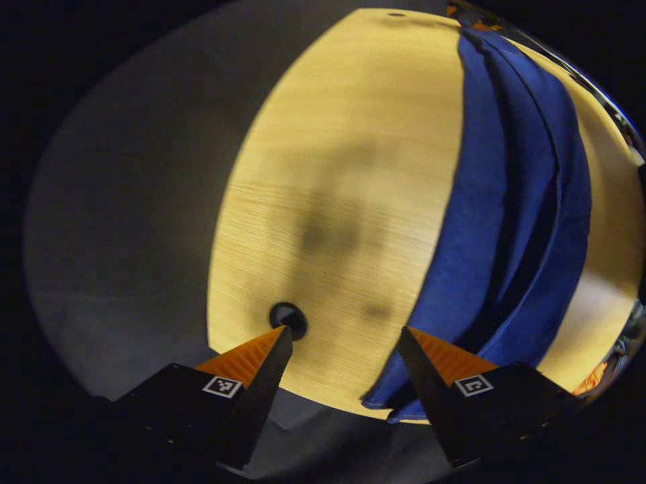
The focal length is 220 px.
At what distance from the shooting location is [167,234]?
0.613ft

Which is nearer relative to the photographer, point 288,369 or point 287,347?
point 287,347

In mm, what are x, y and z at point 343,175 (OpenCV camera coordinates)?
(17, -65, 176)

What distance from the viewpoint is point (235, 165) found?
22.0cm

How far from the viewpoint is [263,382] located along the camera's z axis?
0.277 feet

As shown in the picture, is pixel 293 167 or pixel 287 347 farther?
pixel 293 167

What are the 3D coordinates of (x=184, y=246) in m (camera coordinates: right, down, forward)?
(-0.157, 0.005, 0.208)

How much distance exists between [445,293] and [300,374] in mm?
175

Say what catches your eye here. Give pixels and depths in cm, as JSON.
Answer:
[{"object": "wooden table", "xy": [344, 168], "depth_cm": 17.6}, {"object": "blue jeans", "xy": [512, 222], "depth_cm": 12.1}]

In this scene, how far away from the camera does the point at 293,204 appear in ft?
0.631

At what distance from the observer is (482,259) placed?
0.133 m

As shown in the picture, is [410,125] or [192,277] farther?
[192,277]

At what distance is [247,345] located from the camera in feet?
0.383

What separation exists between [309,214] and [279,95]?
18.5cm

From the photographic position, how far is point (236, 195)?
0.710 ft

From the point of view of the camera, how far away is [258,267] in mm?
205

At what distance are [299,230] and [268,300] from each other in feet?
0.274

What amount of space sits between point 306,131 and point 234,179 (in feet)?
0.322
